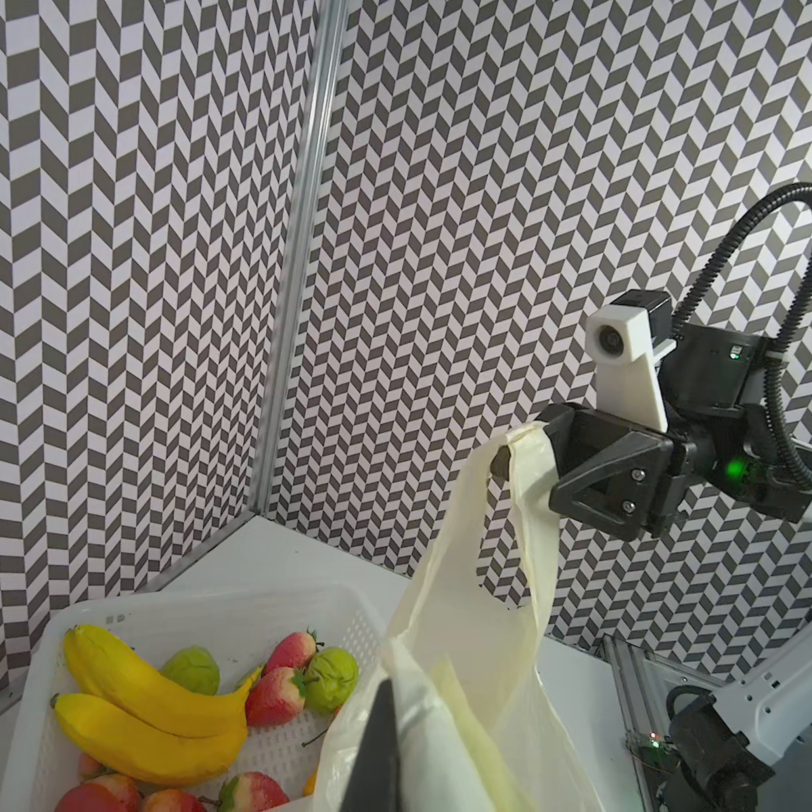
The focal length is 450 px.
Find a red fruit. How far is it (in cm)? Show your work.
Position in the image: (277, 697)
Endpoints: (247, 696), (304, 696)
Span in pixels = 304 - 247 = 57 px
Actual span ≈ 6.3 cm
Distance from the camera = focal length × actual span / span in pixels = 450 × 6.3 / 57 = 49.7 cm
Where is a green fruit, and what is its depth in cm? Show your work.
Position in the image: (191, 669)
Endpoints: (172, 656), (219, 681)
Span in pixels = √((219 - 172)² + (681 - 656)²) = 53 px
Actual span ≈ 5.6 cm
Distance from the camera = focal length × actual span / span in pixels = 450 × 5.6 / 53 = 47.5 cm
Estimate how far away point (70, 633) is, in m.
0.435
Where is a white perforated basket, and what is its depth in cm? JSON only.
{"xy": [237, 624], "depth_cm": 57.0}
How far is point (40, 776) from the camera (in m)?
0.345
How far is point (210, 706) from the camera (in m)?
0.449
